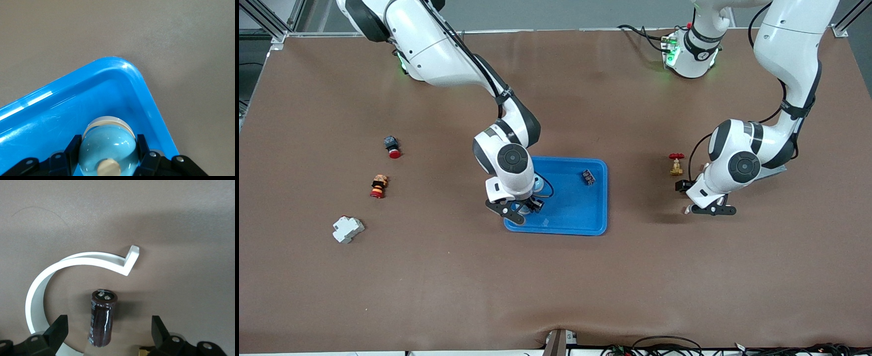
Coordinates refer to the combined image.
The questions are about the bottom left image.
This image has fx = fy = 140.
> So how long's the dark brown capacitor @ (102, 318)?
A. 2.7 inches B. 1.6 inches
A
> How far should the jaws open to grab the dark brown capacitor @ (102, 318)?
1.0 inches.
